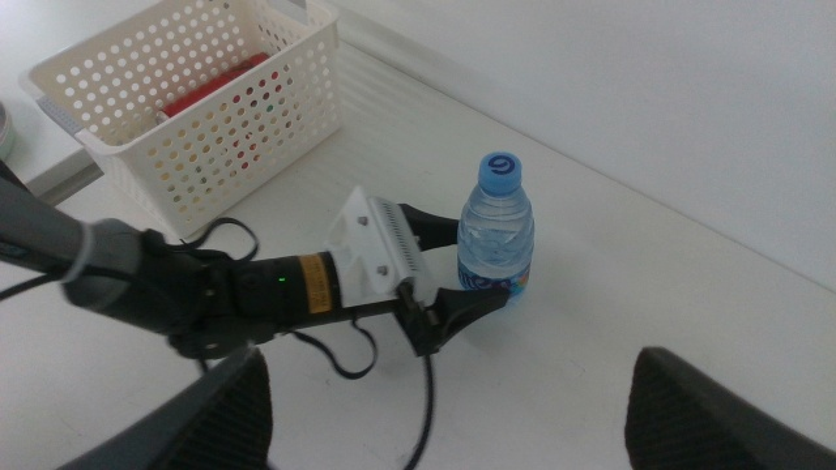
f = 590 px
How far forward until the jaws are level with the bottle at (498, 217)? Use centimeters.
About 32.6 cm
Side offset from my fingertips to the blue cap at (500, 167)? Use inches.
2.1 in right
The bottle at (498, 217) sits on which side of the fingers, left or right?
Right
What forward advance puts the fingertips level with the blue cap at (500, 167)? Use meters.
About 0.324 m
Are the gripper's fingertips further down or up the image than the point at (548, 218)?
Down
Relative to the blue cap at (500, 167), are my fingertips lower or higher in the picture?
Lower
